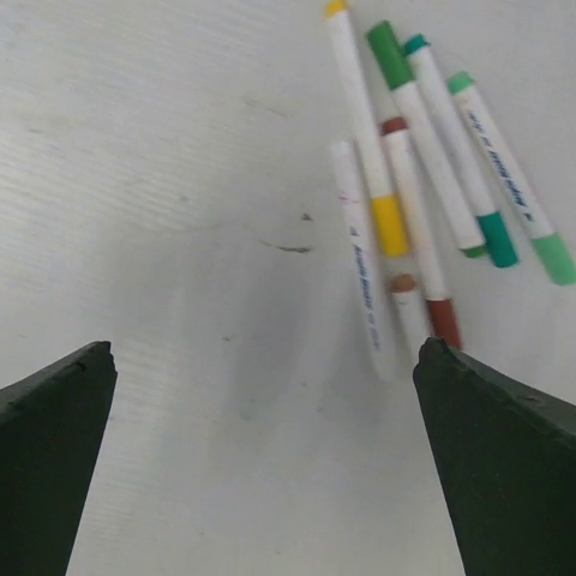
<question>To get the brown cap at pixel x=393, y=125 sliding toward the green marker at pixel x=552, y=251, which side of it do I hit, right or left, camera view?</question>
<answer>left</answer>
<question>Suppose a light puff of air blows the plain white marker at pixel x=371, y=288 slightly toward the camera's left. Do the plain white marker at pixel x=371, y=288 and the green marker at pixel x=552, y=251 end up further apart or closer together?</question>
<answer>further apart</answer>
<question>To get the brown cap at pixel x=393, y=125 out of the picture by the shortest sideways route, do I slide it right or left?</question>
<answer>right</answer>
